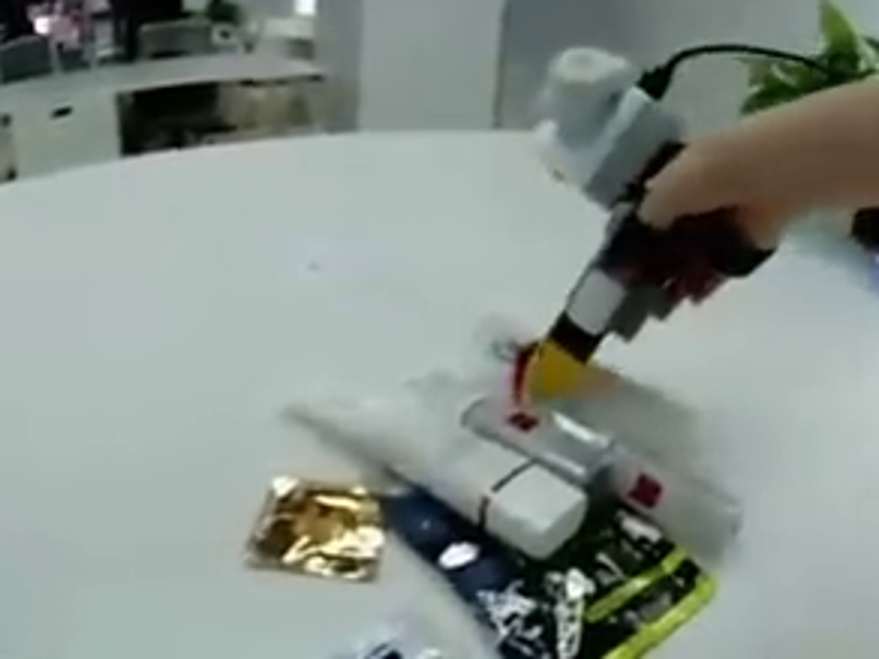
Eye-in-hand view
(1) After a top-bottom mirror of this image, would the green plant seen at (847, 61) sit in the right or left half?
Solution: right
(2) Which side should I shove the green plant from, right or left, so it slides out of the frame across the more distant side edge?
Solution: right
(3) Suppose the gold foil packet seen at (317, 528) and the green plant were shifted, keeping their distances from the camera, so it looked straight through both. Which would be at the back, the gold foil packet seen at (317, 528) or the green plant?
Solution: the green plant
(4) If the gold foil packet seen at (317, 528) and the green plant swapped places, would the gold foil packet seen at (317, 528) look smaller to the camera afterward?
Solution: yes
